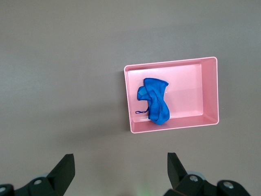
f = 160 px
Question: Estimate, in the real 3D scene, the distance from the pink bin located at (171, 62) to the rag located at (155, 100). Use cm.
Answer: 15.6

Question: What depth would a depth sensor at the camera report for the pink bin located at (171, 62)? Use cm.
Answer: 54.3

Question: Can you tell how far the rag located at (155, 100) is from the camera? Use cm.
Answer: 61.4

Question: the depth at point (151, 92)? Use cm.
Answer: 61.3

